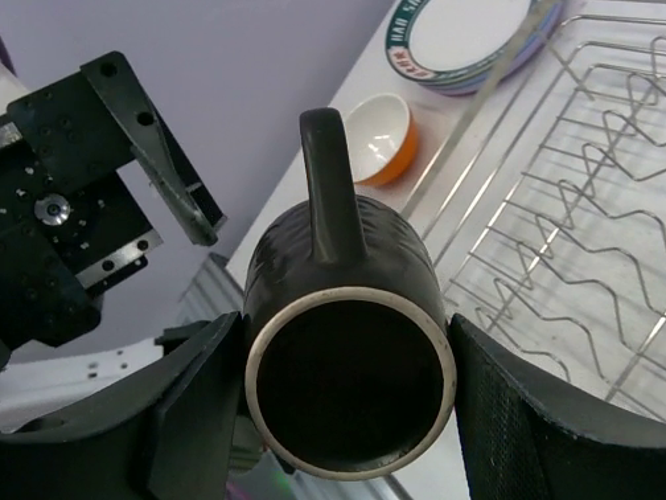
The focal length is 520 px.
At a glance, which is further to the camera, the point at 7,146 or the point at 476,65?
the point at 476,65

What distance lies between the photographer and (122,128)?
244mm

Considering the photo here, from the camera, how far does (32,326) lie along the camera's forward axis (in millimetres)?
249

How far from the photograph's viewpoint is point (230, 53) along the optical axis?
71.6 cm

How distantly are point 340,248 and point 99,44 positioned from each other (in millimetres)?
632

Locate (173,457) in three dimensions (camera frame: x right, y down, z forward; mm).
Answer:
(-25, 33, 82)

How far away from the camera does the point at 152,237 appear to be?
0.915ft

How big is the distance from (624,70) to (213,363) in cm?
48.5

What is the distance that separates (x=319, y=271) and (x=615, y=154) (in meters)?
0.418

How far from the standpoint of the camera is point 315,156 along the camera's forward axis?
0.459 ft

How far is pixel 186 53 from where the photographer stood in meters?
0.688

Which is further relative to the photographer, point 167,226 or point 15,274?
point 167,226

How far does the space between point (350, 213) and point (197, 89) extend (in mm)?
649

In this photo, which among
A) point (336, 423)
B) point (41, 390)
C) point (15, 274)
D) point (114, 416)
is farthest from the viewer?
point (41, 390)

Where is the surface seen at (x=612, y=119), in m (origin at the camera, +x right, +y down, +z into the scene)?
(0.252, -0.117, 0.457)

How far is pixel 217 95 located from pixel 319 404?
26.53 inches

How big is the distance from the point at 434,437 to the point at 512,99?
19.21 inches

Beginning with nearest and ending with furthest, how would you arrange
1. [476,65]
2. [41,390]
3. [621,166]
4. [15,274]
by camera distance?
1. [15,274]
2. [621,166]
3. [41,390]
4. [476,65]

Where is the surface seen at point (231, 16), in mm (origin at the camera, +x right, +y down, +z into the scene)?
(-136, -313, 696)

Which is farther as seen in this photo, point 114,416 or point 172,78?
point 172,78

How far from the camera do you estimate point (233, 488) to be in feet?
1.994

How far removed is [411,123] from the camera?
1.854 feet

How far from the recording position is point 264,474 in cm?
58.0
